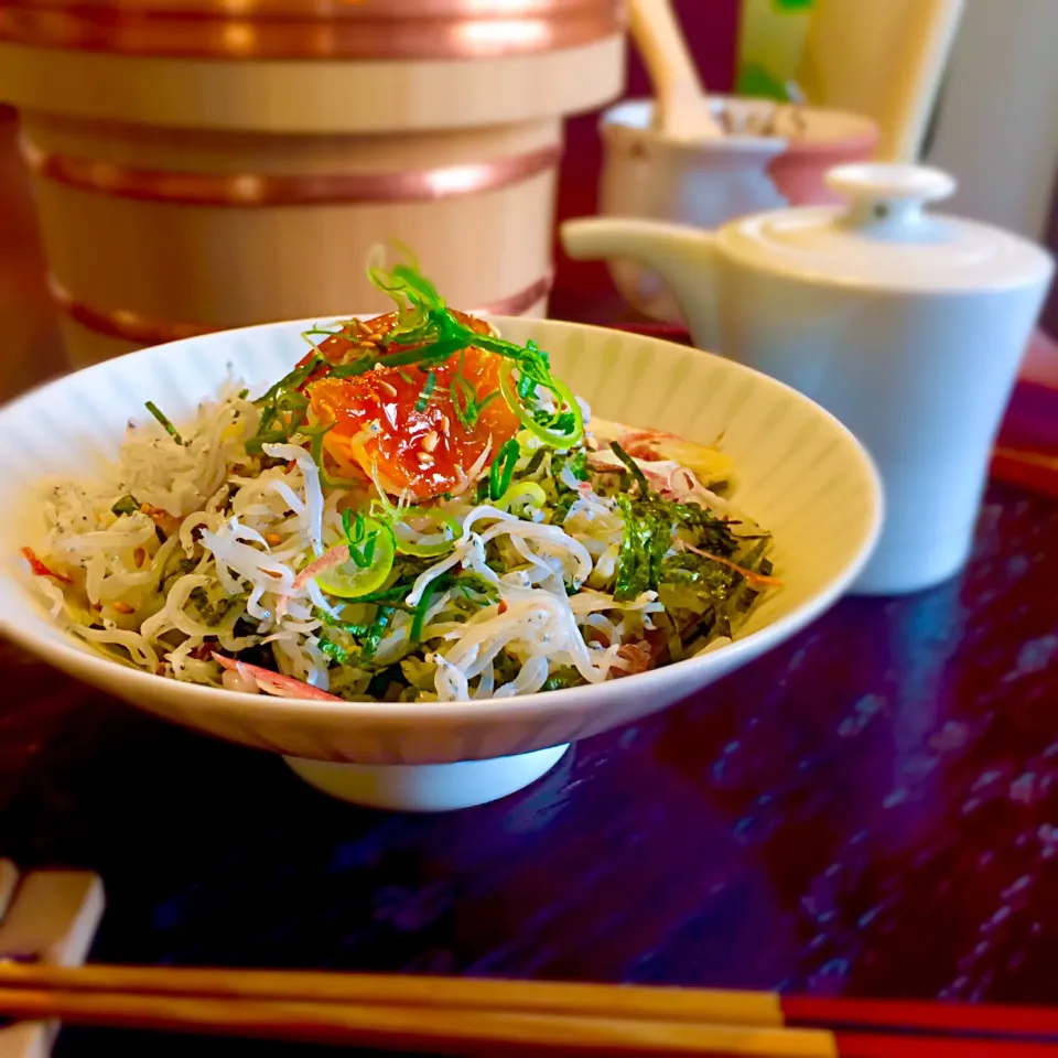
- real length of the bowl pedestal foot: 6.1 cm.
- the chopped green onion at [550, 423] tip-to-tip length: 2.3 cm.
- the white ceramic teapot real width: 8.8 cm.
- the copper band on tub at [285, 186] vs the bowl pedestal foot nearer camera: The bowl pedestal foot.
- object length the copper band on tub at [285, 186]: 15.8 cm.
